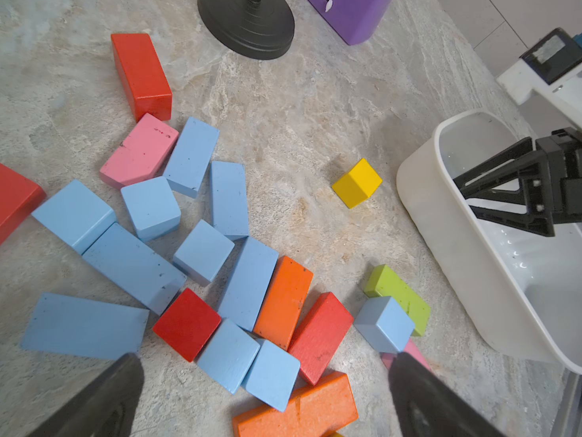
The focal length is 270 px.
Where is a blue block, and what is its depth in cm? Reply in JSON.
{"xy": [73, 214], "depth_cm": 15.3}
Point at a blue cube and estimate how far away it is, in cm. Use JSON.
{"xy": [150, 201], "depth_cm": 17.0}
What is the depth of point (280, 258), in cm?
21.2
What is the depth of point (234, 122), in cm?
25.0
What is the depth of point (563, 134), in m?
0.23
